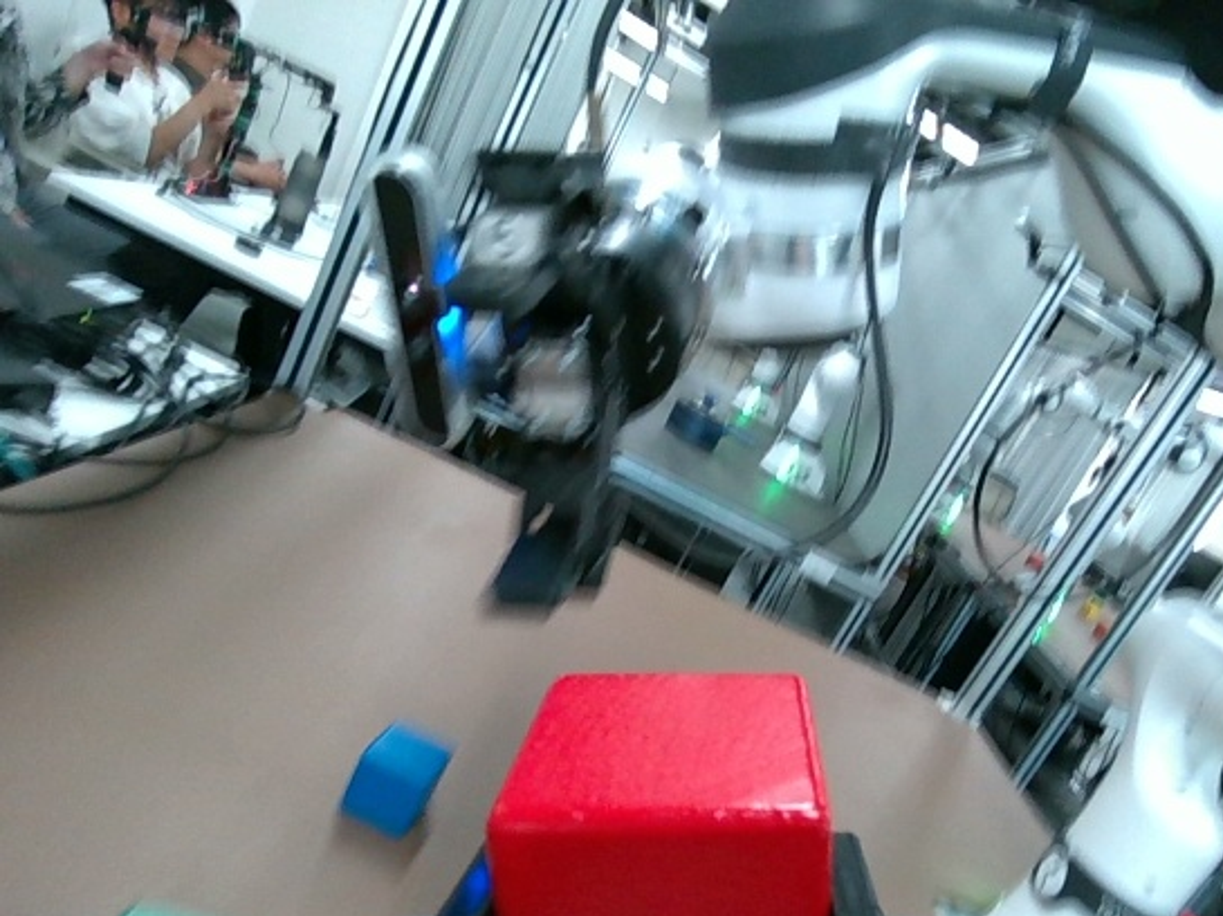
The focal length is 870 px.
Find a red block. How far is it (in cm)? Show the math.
Position in the image: (660, 831)
Edges: (494, 876), (829, 876)
Apparent span = 829 - 494 = 335 px
Physical span ≈ 4.9 cm
Depth = focal length * physical span / apparent span = 870 * 4.9 / 335 = 12.7 cm
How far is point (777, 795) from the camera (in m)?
0.129
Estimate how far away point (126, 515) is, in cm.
78.8
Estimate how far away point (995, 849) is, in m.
1.127
